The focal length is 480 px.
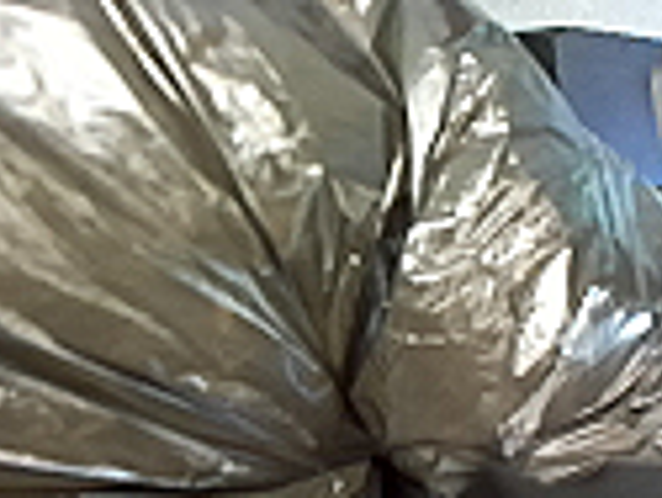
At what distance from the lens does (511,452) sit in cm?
12.1

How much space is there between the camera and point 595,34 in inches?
19.82

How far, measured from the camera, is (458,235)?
0.387 feet

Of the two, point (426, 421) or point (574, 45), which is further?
point (574, 45)

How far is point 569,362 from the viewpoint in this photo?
11.7 cm

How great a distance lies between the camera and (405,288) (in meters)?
0.120

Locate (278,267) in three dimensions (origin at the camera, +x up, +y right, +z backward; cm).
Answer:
(-0.5, -1.3, -12.0)

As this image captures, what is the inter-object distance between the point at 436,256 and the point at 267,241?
4.2 centimetres

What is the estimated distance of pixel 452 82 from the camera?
0.122 metres

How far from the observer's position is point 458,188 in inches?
4.70

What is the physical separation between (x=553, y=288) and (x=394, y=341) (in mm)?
41

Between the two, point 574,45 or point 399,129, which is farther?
point 574,45

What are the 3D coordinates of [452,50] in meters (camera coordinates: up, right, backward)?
(0.051, 0.031, -0.124)

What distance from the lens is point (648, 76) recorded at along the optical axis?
1.706ft

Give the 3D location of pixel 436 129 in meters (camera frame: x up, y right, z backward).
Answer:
(0.030, 0.027, -0.121)

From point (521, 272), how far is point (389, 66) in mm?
62

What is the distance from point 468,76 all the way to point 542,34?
457mm

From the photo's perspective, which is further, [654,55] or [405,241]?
[654,55]

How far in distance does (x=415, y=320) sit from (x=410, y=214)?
0.087 ft

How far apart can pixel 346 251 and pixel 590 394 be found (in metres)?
0.070

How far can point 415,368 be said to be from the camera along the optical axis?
0.399ft
